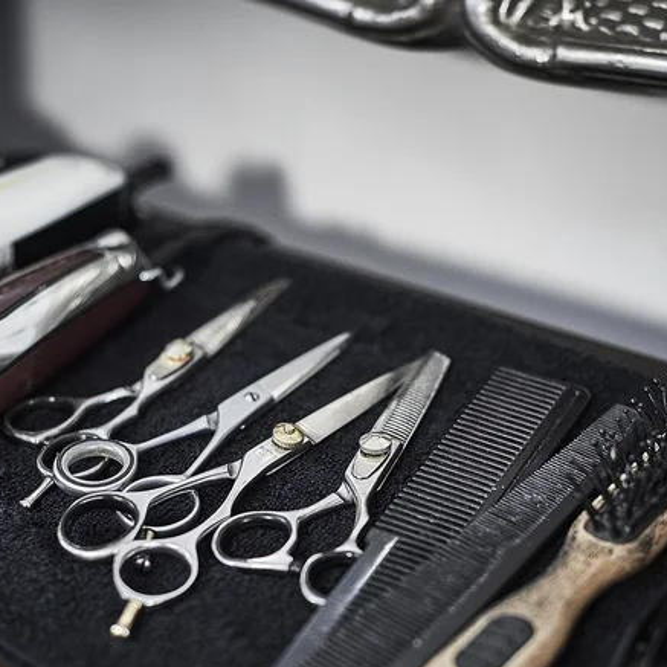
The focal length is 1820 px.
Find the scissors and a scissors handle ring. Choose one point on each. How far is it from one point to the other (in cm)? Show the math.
Scissors: at (234, 473), depth ≈ 71.2 cm
Scissors handle ring: at (93, 452), depth ≈ 72.7 cm
Gap in the image plane ≈ 5.7 cm
Depth gap = 72.7 - 71.2 = 1.5 cm
Distance = sqrt(gap in the image plane^2 + depth gap^2) = sqrt(5.7^2 + 1.5^2) = 5.9 cm
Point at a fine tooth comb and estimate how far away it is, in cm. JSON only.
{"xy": [426, 524], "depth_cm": 67.8}
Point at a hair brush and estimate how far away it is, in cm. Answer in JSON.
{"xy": [596, 544], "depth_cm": 65.8}
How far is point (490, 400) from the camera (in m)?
0.74
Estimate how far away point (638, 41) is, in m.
0.74
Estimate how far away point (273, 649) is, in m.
0.65
